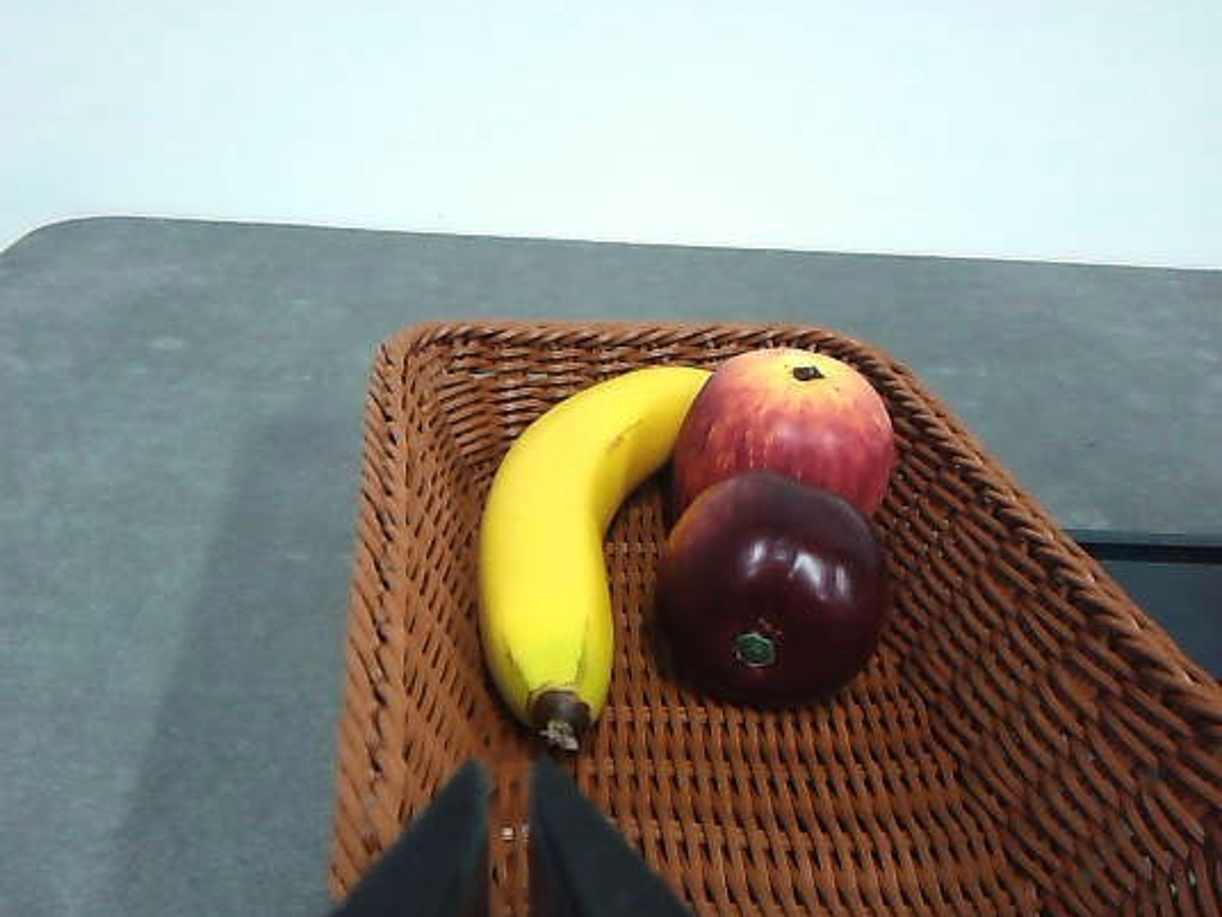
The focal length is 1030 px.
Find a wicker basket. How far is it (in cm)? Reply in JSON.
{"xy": [965, 849], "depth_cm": 25.9}
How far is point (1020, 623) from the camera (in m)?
0.279
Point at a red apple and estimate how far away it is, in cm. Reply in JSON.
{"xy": [794, 414], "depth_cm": 31.9}
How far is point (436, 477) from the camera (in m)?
0.340
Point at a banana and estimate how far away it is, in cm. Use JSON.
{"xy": [546, 619], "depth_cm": 26.7}
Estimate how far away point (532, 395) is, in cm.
40.1
